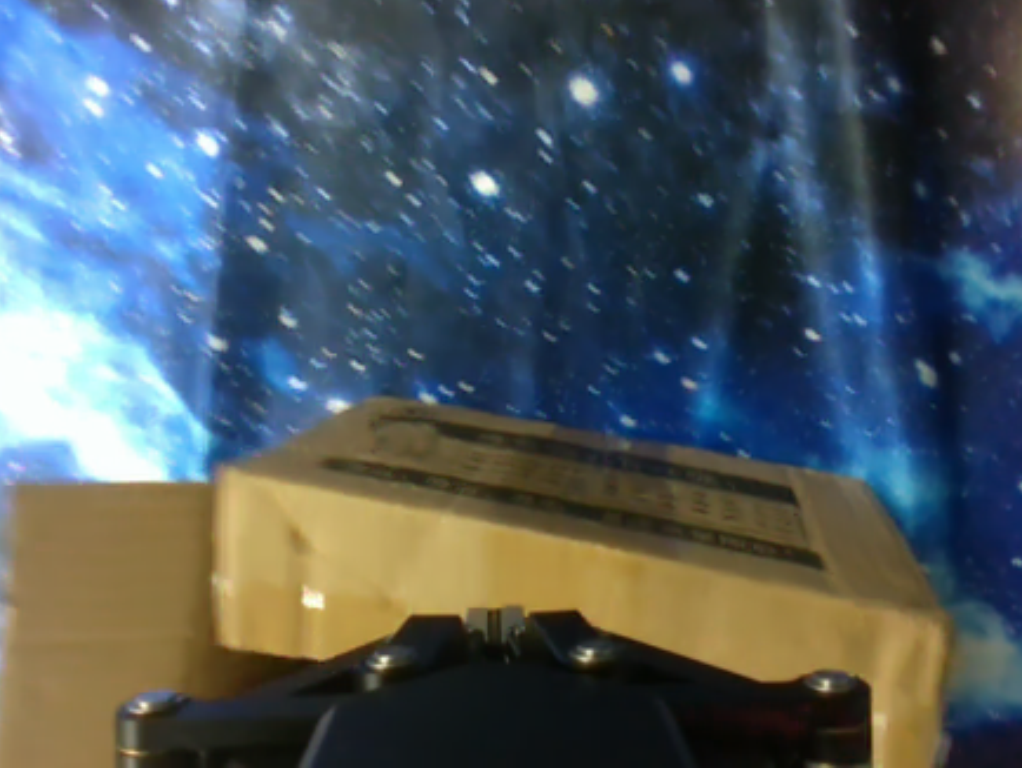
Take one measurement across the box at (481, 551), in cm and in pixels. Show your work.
Actual span ~ 20.2 cm
Opposite edges: (217, 503), (949, 638)
Span in the image = sqrt((949 - 217)**2 + (638 - 503)**2) = 744 px
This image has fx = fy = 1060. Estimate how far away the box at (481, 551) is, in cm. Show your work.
Depth = focal length * actual span / span in the image = 1060 * 20.2 / 744 = 28.8 cm
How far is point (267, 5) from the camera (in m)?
0.42
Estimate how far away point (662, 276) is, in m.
0.41
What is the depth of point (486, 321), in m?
0.42
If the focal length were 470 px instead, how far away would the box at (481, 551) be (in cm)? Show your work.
Depth = focal length * actual span / span in the image = 470 * 20.2 / 744 = 12.8 cm
